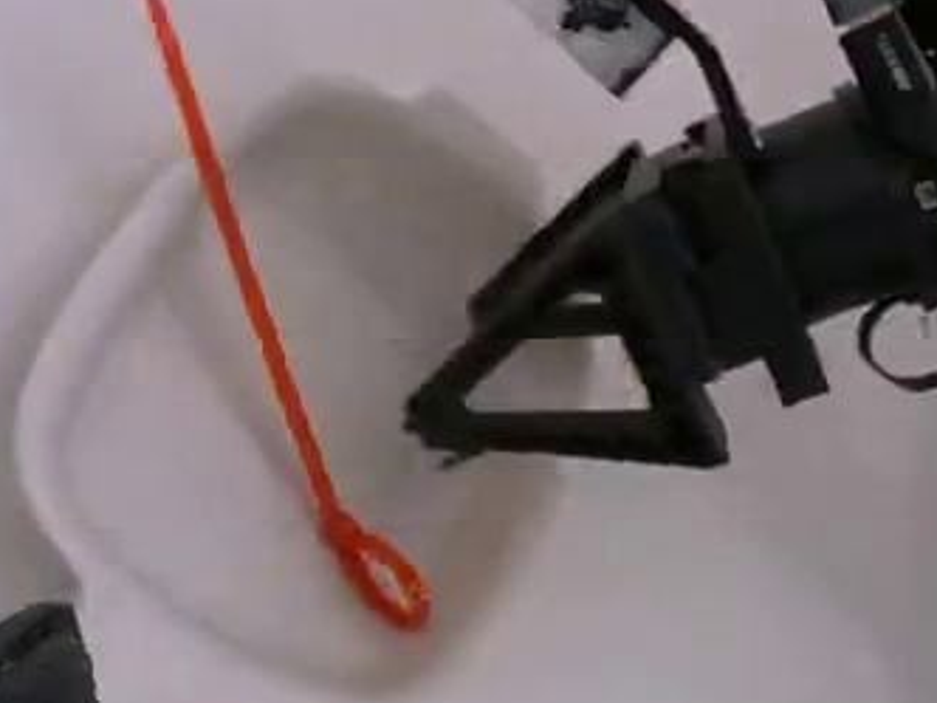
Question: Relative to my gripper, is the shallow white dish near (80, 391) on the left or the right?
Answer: left

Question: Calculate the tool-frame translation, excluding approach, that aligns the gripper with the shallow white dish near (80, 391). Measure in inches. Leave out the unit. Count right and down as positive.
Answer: (-5.6, 3.3)

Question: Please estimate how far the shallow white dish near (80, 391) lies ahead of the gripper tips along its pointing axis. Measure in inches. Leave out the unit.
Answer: 6.7

